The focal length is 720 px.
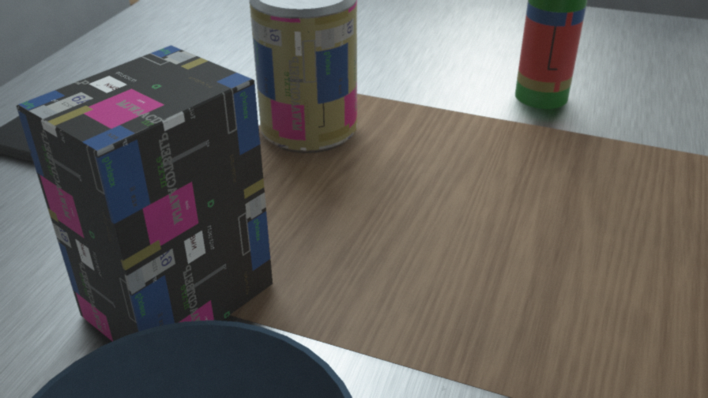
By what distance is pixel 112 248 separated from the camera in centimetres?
32.0

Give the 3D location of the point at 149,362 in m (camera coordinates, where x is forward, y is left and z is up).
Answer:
(0.328, 0.093, -0.074)

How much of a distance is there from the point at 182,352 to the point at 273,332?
4.4 centimetres

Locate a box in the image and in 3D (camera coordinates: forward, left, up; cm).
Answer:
(154, 190), at (31.7, 8.8, 0.4)

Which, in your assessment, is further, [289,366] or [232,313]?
[232,313]

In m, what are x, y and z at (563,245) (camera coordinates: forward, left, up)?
(0.443, -0.129, -0.029)

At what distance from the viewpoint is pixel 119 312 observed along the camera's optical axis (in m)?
0.35

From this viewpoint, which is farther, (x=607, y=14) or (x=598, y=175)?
(x=607, y=14)

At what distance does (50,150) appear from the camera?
0.32 meters

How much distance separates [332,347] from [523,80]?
1.017ft

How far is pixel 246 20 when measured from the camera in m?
0.74

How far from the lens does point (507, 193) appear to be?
48.9 centimetres

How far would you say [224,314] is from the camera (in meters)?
0.39

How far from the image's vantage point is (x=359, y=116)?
1.892ft

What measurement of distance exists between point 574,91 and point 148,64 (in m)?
0.39

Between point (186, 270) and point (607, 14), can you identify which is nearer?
point (186, 270)

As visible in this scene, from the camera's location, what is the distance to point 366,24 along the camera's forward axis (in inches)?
28.88

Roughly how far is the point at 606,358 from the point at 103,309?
258mm
